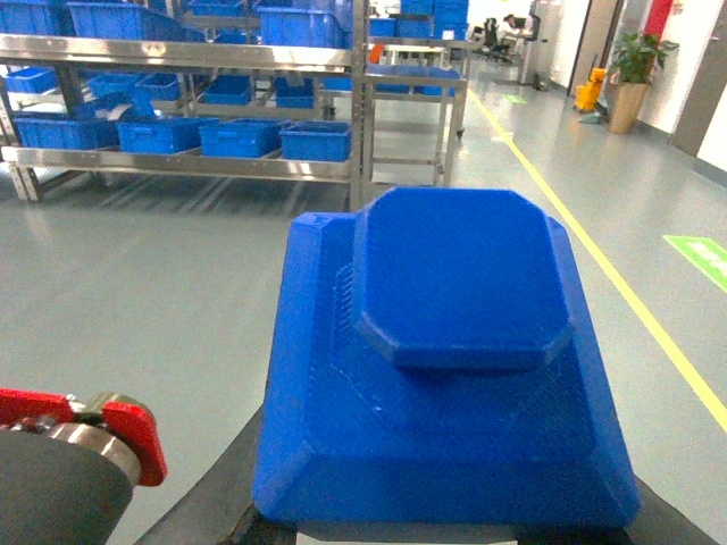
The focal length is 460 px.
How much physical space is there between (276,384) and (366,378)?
12 millimetres

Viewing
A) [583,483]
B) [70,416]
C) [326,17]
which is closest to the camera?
[583,483]

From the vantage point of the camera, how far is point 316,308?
6.7 centimetres

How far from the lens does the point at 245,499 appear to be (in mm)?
62

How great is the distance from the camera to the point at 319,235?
7.3 centimetres

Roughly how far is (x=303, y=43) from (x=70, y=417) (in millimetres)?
2180

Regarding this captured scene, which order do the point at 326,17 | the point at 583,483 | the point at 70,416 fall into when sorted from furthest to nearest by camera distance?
the point at 326,17
the point at 70,416
the point at 583,483

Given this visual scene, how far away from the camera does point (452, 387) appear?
0.062 meters

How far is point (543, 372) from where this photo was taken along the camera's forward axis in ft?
0.213

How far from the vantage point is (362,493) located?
0.199ft

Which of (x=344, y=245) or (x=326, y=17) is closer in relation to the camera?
(x=344, y=245)

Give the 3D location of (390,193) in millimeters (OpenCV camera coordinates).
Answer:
(2, -13, 65)

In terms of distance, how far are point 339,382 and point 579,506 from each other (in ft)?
0.119

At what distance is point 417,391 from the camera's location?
0.061 metres

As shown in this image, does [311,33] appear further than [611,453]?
Yes

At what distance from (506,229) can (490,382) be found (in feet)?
0.071

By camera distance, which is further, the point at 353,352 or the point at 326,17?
the point at 326,17

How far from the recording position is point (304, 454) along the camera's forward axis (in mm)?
58

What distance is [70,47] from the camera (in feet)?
7.209

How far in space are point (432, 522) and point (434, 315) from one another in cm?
2.9

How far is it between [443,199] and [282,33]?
2.430m

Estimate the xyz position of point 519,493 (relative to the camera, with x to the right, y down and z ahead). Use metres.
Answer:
(0.019, 0.028, 0.061)

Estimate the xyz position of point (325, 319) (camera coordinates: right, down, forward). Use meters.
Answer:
(-0.007, 0.005, 0.067)
